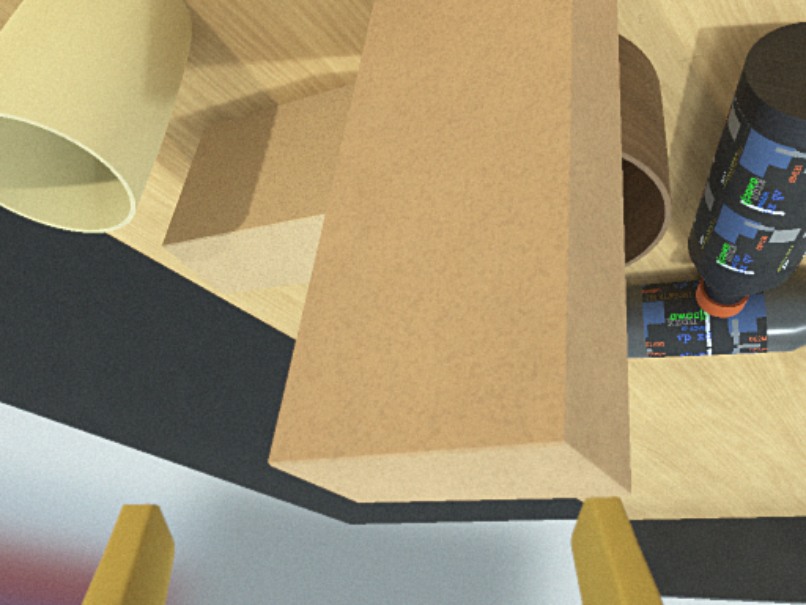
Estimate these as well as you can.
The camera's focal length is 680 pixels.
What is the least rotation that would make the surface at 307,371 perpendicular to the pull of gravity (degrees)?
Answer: 90°.
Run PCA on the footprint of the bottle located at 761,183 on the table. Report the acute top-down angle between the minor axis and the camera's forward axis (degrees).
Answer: 80°.
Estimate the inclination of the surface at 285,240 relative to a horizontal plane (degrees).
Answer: 0°.
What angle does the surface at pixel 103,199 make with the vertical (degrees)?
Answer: 0°.
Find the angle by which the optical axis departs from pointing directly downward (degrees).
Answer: 62°.
